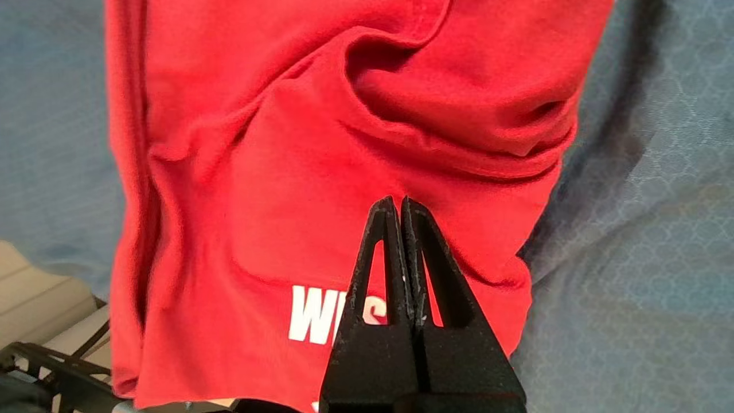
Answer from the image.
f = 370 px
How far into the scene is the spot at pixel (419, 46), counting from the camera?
0.113m
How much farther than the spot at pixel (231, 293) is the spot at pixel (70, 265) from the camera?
0.119m
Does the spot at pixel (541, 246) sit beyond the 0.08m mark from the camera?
Yes
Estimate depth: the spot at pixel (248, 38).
0.137m
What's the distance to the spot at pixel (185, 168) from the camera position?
0.166m
